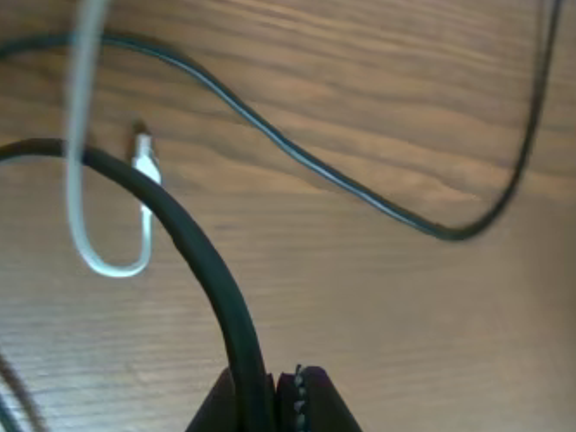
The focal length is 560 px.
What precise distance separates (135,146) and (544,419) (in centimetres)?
29.4

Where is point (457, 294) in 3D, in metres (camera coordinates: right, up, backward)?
(0.095, -0.044, -0.319)

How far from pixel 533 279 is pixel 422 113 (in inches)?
5.04

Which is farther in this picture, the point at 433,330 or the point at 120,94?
the point at 433,330

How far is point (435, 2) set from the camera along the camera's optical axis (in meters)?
0.318

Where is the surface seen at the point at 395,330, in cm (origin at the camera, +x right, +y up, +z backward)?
(5.6, -6.0, -29.8)

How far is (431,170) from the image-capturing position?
313 mm

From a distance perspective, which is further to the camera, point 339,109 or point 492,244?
point 492,244

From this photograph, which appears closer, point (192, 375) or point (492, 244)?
point (192, 375)

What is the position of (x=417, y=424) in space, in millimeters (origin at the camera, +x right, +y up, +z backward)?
(69, -111, -303)

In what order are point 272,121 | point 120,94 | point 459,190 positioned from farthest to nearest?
point 459,190 > point 272,121 > point 120,94

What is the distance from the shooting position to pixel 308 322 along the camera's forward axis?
273 millimetres

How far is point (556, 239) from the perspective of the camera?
36.1 cm

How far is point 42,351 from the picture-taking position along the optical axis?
0.216m

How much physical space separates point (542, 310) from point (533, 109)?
0.125m

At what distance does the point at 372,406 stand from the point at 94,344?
14.4 cm

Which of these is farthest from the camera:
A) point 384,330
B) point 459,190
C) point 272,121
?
point 459,190

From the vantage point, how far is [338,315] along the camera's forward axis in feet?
0.921

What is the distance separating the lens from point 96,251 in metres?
0.226

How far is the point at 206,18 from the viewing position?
0.252m

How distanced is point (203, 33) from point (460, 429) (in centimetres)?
25.1

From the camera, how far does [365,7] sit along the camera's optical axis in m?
0.295

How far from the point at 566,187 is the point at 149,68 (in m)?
0.276
